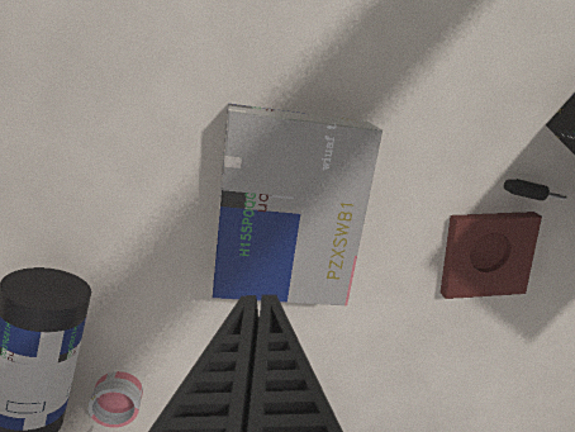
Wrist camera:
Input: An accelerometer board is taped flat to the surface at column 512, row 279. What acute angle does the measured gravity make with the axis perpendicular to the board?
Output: Approximately 0 deg.
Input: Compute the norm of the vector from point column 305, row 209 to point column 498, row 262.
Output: Approximately 16.1cm.
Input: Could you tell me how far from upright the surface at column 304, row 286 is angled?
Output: Approximately 90 deg.
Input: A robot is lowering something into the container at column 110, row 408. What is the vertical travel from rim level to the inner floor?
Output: Approximately 1.6cm.
